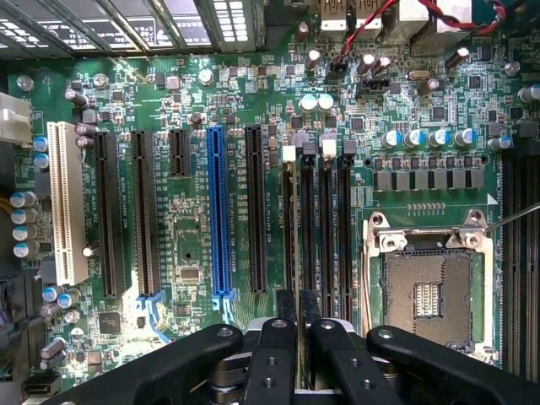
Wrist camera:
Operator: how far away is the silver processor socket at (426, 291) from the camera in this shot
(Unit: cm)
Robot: 18.7 cm.
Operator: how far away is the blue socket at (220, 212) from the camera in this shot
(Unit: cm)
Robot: 18.0 cm.
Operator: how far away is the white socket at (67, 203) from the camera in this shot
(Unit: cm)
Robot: 17.0 cm.
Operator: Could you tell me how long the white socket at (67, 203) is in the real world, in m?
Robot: 0.084 m.
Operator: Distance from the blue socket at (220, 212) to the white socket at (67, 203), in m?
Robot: 0.079 m.
